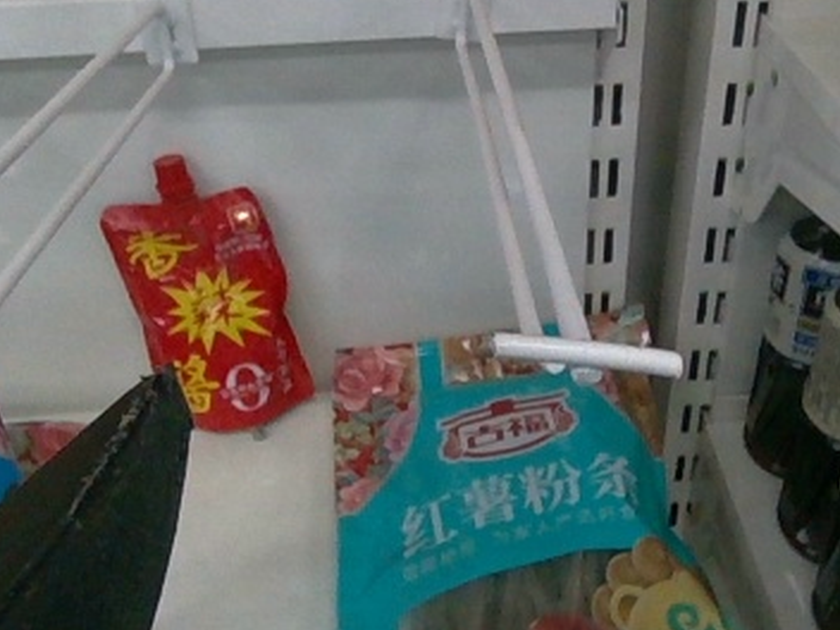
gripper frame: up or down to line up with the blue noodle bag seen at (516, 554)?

down

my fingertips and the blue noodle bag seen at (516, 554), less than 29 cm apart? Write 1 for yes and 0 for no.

0

